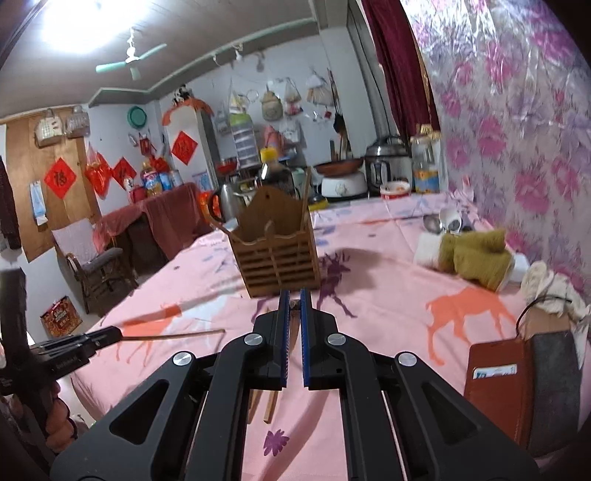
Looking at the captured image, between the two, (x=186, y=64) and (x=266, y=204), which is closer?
(x=266, y=204)

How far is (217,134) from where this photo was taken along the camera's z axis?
259.7 centimetres

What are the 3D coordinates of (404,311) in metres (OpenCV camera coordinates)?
(0.160, 0.110, 0.295)

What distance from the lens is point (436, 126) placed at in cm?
61.1

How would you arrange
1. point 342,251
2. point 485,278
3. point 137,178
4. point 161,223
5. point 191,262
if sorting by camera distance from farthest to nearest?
point 137,178
point 161,223
point 191,262
point 342,251
point 485,278

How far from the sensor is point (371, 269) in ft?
1.376

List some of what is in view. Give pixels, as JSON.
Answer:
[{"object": "chair", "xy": [96, 266]}, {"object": "chopstick", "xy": [294, 322]}]

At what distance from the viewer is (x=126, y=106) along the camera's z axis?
2098mm

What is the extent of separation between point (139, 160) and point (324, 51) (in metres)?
2.748

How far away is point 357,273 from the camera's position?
0.423 meters

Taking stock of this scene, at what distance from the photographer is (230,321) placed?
1.224ft

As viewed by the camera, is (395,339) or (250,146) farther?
(250,146)

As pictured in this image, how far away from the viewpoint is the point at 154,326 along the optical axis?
0.385 meters

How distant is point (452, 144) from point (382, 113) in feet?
5.915

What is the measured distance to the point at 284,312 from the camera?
10.1 centimetres

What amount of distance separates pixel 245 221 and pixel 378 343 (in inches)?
12.72

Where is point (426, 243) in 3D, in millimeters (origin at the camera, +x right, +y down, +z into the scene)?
(241, 12, 370)

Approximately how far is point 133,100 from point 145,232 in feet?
6.667
